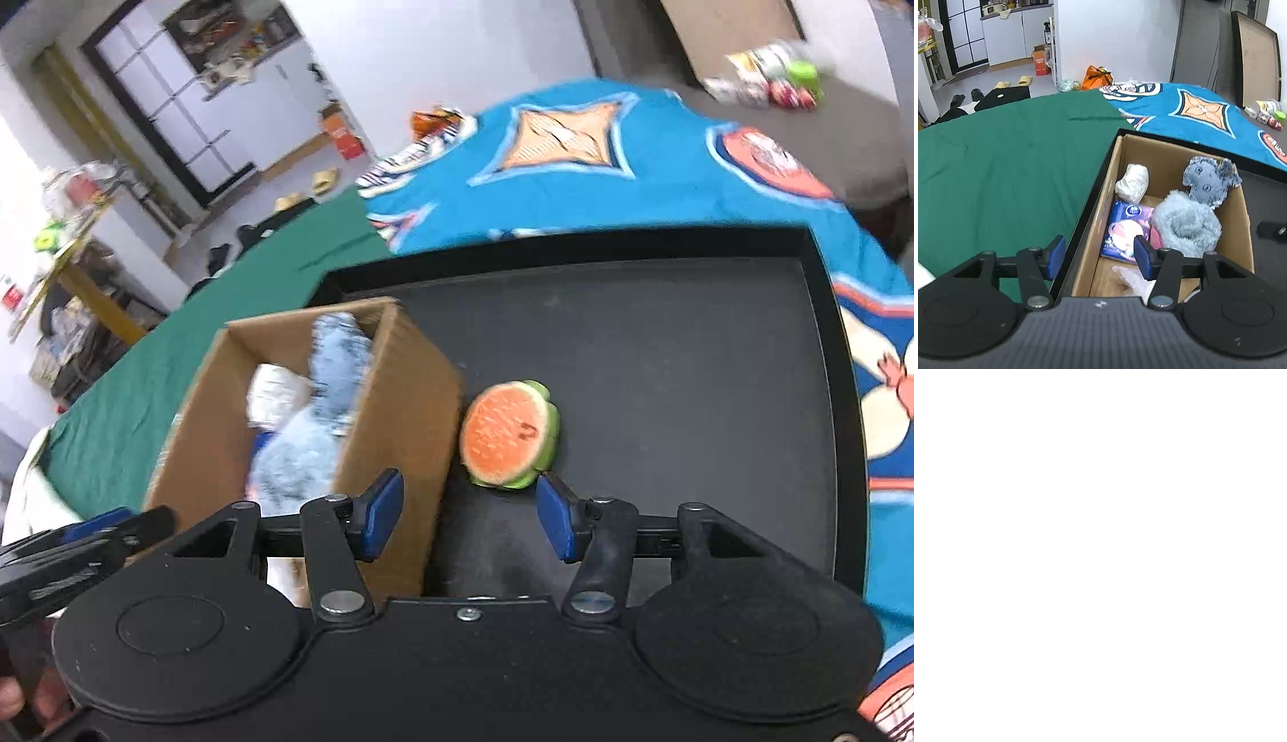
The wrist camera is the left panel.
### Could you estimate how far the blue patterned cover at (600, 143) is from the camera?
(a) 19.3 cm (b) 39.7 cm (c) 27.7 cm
(b)

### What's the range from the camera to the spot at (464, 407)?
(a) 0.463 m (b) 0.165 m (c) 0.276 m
(c)

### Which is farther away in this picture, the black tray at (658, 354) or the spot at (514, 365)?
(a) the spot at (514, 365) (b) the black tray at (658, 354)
(a)

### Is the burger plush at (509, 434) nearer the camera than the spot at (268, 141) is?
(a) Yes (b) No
(a)

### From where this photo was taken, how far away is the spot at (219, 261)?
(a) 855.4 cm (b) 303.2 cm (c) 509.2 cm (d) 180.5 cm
(d)

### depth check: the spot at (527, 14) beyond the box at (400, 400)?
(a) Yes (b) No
(a)

